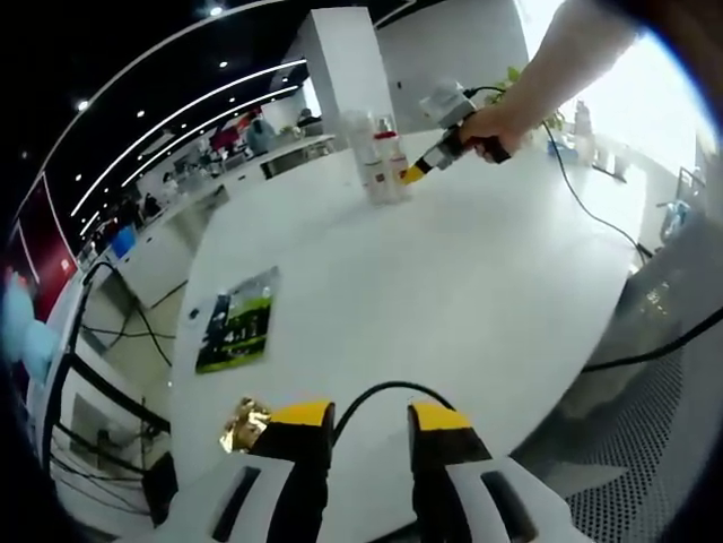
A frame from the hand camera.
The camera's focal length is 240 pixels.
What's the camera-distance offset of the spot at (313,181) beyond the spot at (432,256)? 370 millimeters.
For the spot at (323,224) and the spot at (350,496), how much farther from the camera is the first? 286 millimeters.
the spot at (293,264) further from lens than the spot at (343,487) Yes.
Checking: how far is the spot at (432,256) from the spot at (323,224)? 218 millimeters.
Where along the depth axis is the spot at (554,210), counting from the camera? 314 millimeters.
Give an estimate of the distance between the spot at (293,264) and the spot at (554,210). 450 millimeters.
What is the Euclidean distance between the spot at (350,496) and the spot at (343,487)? 9 millimeters.
